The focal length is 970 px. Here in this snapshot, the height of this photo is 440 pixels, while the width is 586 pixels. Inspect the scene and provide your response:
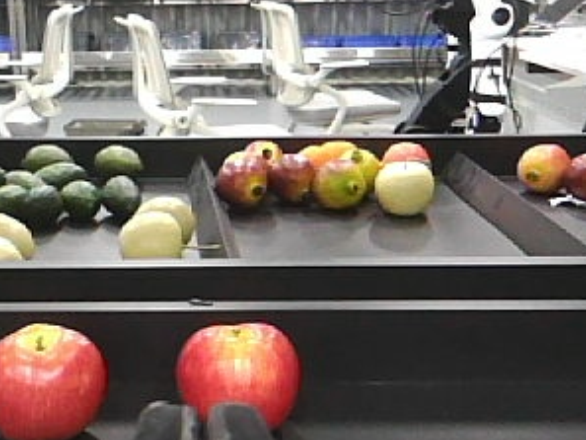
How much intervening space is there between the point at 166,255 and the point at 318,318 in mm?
289

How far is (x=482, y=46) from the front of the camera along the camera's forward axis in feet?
7.84

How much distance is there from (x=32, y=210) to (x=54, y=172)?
0.16 meters

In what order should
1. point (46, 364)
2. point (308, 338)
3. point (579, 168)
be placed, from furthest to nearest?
point (579, 168)
point (308, 338)
point (46, 364)

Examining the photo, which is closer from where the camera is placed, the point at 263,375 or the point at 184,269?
the point at 263,375

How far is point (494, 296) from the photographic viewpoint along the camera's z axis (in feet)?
3.30

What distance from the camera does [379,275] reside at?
99.2cm

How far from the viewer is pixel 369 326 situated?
2.910 ft

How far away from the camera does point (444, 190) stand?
1621 millimetres

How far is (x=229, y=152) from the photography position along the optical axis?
1676 millimetres

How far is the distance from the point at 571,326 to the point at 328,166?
633 millimetres

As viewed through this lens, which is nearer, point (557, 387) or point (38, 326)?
point (38, 326)

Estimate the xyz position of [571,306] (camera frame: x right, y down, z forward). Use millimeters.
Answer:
(245, 78, 898)

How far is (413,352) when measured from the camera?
89.8 cm

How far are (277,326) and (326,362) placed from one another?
0.06 metres

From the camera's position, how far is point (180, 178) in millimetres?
1675

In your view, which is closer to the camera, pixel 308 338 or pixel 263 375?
pixel 263 375

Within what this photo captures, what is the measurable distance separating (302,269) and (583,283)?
27.9 centimetres

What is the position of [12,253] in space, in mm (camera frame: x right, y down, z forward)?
(-304, 37, 1036)

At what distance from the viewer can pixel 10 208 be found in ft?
4.38

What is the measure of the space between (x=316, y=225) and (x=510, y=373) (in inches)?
20.51

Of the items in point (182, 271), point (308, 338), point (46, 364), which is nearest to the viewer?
point (46, 364)

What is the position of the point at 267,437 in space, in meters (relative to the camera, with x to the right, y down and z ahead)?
(-0.003, 0.024, 0.106)
